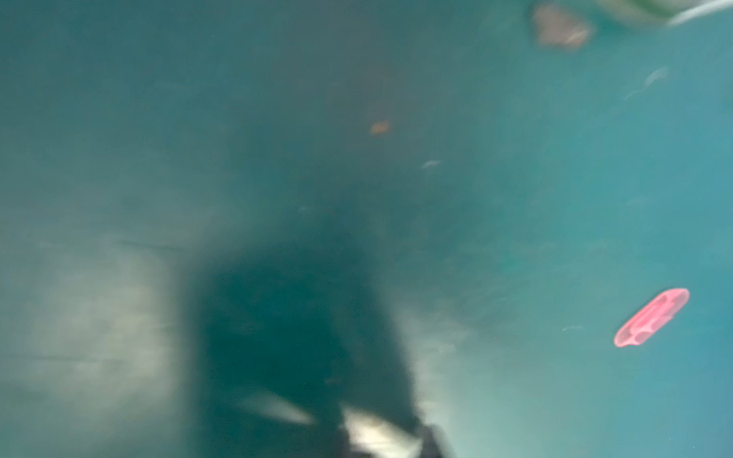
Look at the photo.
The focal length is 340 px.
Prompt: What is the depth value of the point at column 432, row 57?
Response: Maybe 0.079 meters.

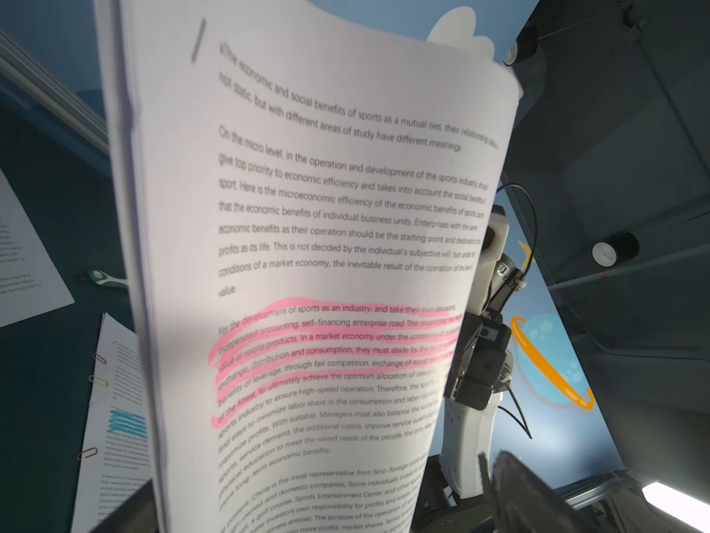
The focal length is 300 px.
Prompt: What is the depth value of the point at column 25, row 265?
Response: Maybe 0.339 meters.

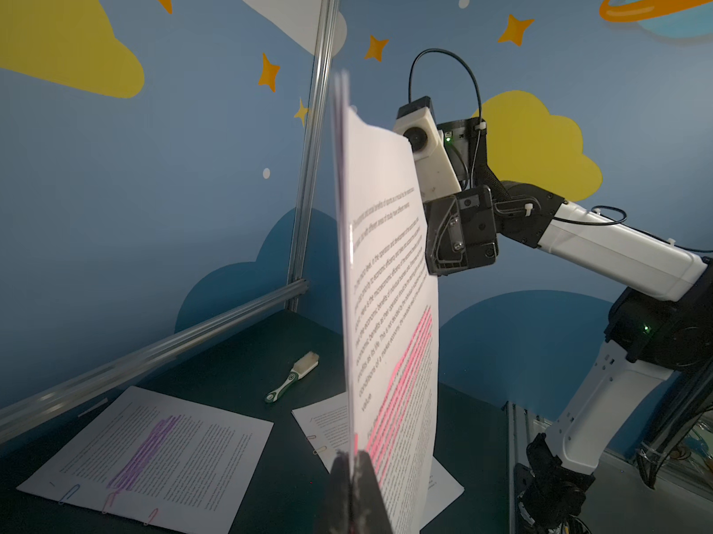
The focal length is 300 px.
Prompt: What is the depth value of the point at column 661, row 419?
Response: Maybe 0.632 meters.

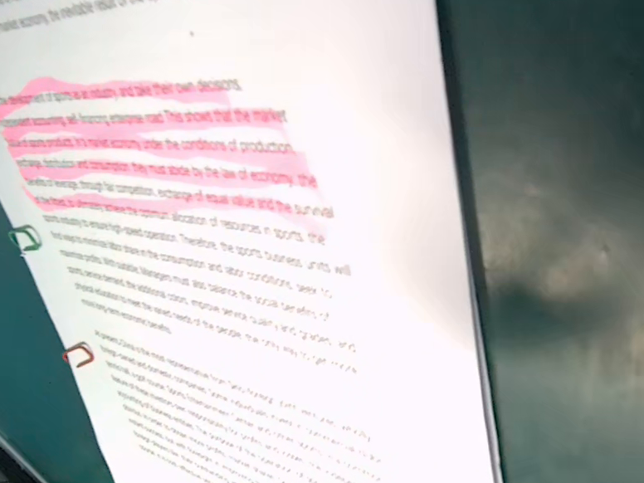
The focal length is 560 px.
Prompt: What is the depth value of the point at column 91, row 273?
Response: Maybe 0.228 meters.

